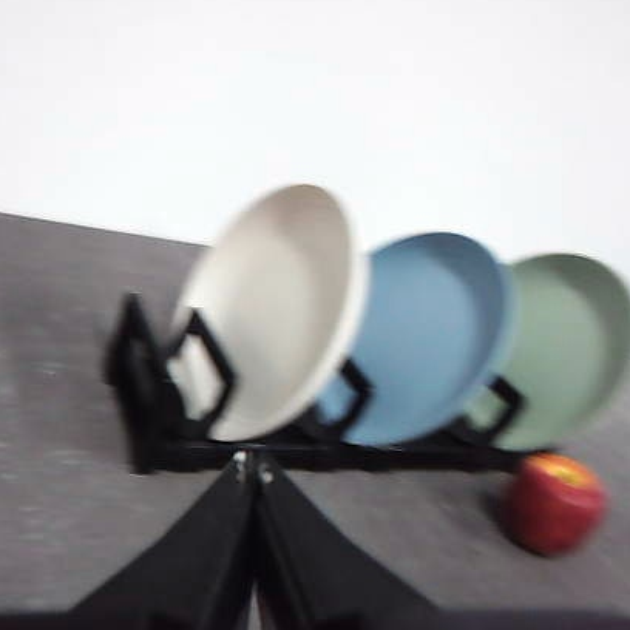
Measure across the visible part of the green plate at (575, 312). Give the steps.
Actual size ≈ 17.7 cm
Endpoints: (560, 437), (578, 254)
Size in the image = √((578 − 560)² + (437 − 254)²) = 184 px
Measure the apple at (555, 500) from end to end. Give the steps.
Actual size ≈ 7.7 cm
Endpoints: (531, 550), (575, 461)
Size in the image = √((575 − 531)² + (550 − 461)²) = 99 px
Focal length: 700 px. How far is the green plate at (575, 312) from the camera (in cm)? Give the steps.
Distance from the camera = focal length × actual size ÷ size in the image = 700 × 17.7 ÷ 184 = 67.3 cm
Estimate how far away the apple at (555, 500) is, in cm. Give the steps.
Distance from the camera = focal length × actual size ÷ size in the image = 700 × 7.7 ÷ 99 = 54.4 cm
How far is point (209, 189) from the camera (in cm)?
86.7
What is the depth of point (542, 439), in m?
0.615
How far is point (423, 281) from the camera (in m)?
0.609
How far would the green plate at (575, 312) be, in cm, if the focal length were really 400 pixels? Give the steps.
Distance from the camera = focal length × actual size ÷ size in the image = 400 × 17.7 ÷ 184 = 38.5 cm
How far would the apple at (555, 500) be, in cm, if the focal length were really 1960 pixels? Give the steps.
Distance from the camera = focal length × actual size ÷ size in the image = 1960 × 7.7 ÷ 99 = 152.4 cm
